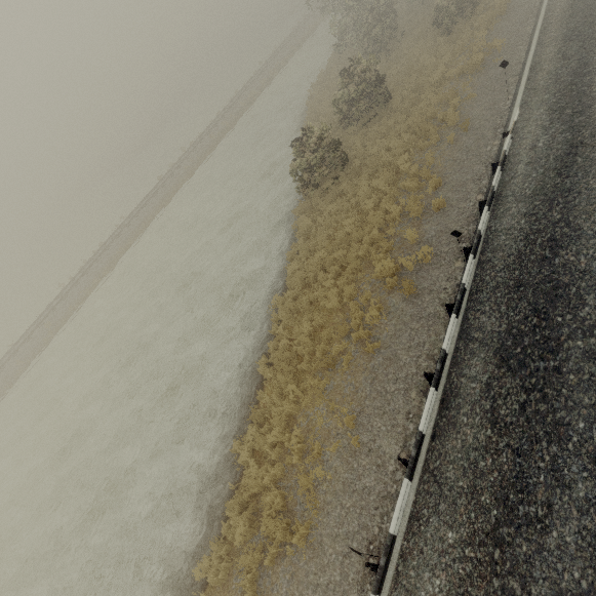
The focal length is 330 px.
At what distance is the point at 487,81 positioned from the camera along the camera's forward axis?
1509 cm

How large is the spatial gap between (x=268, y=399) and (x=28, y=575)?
40.4 feet

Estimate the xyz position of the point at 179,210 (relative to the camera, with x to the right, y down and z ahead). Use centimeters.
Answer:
(-1073, -791, 2901)

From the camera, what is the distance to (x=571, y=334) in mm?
7451

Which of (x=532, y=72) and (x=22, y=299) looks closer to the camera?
(x=532, y=72)

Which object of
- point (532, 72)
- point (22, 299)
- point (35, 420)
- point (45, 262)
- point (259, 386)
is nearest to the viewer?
point (259, 386)

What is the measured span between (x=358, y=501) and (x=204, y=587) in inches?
193

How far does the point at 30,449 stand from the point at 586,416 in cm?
2503

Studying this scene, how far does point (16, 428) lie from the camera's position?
21.4 metres

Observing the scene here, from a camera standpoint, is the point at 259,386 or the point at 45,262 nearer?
the point at 259,386

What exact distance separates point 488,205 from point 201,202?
22675mm

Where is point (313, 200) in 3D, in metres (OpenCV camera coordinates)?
(0.77, -5.04, 16.67)

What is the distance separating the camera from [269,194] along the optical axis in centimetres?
2109

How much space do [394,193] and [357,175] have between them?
9.68 feet

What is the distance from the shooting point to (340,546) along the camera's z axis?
769cm

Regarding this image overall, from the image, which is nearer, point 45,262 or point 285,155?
point 285,155

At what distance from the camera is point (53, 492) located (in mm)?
15218

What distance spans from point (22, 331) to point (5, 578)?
27062 millimetres

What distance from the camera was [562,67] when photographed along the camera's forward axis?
12.7m

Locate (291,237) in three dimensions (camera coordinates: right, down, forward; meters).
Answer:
(-0.33, -3.11, 16.51)

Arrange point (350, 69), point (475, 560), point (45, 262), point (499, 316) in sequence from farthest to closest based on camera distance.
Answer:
point (45, 262), point (350, 69), point (499, 316), point (475, 560)

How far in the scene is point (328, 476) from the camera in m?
8.42

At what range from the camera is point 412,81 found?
1862cm
